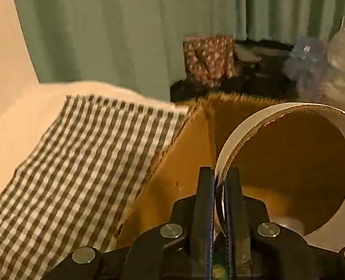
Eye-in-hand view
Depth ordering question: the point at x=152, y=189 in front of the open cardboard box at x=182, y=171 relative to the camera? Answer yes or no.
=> Yes
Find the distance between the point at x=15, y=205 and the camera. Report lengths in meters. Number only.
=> 0.380
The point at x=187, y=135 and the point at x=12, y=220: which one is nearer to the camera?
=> point at x=187, y=135
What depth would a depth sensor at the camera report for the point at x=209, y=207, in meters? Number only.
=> 0.105
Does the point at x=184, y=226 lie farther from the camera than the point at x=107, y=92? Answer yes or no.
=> No
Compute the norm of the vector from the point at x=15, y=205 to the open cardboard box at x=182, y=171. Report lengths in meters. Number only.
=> 0.290
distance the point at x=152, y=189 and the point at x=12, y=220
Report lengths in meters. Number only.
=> 0.282
